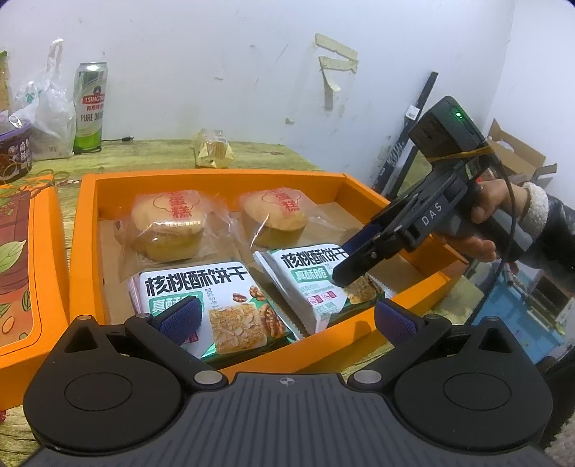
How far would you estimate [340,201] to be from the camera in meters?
0.440

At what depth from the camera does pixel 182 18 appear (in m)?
0.366

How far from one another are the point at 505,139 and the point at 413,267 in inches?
63.14

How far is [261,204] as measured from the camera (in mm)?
277

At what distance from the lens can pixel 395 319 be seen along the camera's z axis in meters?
0.109

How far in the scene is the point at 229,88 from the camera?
0.522m

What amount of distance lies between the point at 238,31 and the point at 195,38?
0.311ft

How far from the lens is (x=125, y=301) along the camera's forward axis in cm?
17.6

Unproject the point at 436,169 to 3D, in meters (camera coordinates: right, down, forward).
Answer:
(0.139, -0.062, 0.221)

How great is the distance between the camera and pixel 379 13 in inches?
21.99

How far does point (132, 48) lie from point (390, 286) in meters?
0.581

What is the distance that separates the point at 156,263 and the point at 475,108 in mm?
1728

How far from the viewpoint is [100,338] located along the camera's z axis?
0.224ft

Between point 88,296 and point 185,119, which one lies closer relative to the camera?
point 88,296

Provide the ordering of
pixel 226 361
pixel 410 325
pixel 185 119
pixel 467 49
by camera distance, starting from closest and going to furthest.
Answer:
pixel 410 325 < pixel 226 361 < pixel 185 119 < pixel 467 49

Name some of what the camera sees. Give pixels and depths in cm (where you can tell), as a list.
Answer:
- dark jar (14, 151)
- orange box (216, 176): 29.4 cm
- beer can (90, 108): 33.1 cm
- yellow snack pack (214, 153): 42.2 cm
- orange lid (22, 252)
- plastic bag (47, 119)

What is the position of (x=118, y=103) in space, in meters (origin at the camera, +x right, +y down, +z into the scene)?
(-0.327, -0.256, 0.404)

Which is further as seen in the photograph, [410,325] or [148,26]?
[148,26]
